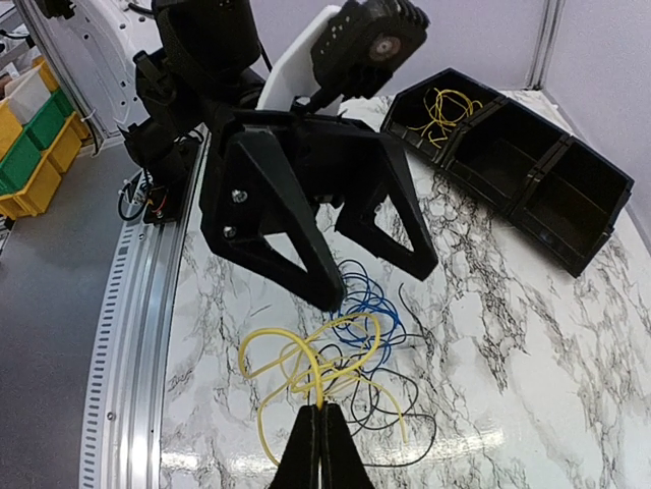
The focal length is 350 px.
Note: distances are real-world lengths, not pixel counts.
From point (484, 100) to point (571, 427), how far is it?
1.615 ft

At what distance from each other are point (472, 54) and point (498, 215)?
40.6 centimetres

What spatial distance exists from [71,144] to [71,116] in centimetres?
6.7

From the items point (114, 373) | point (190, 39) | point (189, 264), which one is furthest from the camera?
point (189, 264)

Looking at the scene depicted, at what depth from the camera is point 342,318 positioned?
0.395 m

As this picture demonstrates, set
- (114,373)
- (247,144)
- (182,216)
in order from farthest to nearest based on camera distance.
1. (182,216)
2. (114,373)
3. (247,144)

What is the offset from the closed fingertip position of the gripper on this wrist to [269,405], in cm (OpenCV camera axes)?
(-5.3, 12.4, 25.4)

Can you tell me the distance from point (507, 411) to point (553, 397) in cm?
6.1

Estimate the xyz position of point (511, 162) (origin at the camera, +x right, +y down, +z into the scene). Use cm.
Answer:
(31.1, -12.7, 49.6)

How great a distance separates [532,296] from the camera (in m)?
0.372

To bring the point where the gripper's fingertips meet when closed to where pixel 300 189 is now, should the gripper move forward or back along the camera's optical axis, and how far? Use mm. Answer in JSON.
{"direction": "forward", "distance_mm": 51}

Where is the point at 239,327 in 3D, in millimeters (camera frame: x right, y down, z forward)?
(-93, 102, 404)

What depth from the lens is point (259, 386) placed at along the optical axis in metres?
0.361

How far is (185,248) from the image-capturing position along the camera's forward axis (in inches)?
19.08

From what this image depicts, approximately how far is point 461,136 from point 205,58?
0.368m

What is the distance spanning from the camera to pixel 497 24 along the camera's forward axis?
1.839 ft

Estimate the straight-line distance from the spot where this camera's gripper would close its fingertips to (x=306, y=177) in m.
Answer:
0.134

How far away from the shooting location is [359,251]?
1.455ft

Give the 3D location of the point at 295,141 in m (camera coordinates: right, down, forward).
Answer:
(-0.011, -0.051, 0.172)

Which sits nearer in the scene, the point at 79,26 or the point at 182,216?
the point at 79,26

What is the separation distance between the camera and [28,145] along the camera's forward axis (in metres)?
0.540

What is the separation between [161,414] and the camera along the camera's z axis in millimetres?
352

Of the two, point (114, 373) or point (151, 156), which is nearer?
point (114, 373)

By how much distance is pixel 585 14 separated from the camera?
0.423 meters

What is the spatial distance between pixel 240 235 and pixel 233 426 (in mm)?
268

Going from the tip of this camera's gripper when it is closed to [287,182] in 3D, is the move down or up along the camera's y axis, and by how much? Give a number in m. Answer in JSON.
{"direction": "up", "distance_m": 0.076}
